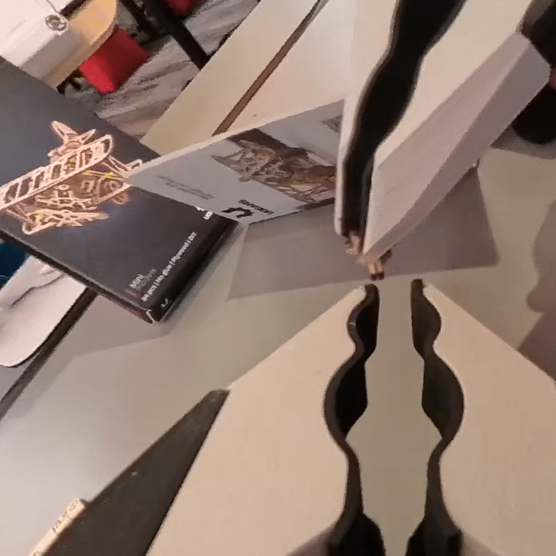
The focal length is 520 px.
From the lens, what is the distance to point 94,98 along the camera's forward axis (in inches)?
188.31

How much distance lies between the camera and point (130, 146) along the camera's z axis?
37.5 centimetres

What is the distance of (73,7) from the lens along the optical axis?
451 mm

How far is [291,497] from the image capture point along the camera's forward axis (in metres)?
0.073

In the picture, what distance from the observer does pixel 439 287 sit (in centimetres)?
22.0

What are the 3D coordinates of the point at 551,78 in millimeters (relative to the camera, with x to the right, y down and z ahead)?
(65, -47, 117)

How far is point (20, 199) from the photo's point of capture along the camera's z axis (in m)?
0.356

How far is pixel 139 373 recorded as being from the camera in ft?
1.088

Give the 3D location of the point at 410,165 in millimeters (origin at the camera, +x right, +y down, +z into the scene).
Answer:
(34, -27, 127)

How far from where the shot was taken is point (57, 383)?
390 mm

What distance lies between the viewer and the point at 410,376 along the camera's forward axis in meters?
0.199
